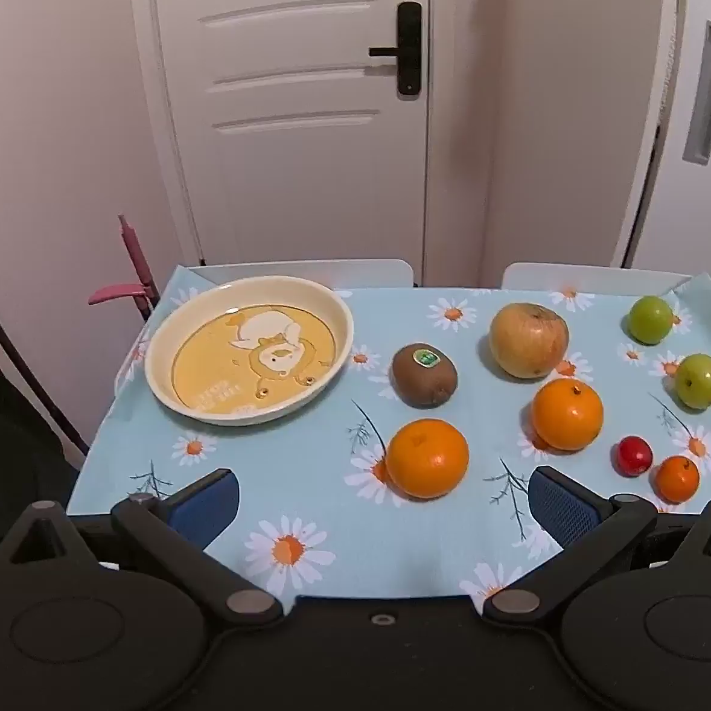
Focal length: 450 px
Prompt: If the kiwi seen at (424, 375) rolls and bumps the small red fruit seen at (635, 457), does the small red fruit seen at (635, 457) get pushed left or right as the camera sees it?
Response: Right.

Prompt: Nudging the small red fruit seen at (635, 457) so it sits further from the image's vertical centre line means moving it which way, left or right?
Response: Right.

